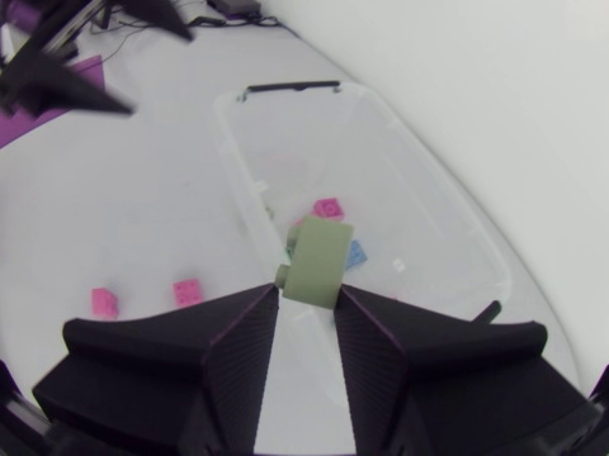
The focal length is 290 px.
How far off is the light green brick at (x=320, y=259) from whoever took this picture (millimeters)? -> 97
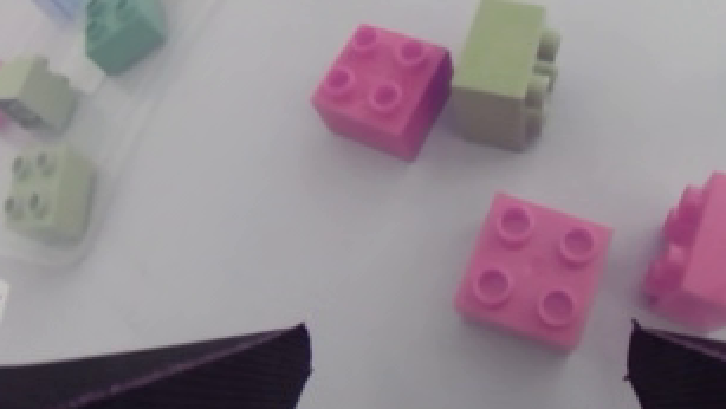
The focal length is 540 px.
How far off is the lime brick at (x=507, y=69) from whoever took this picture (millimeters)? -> 130
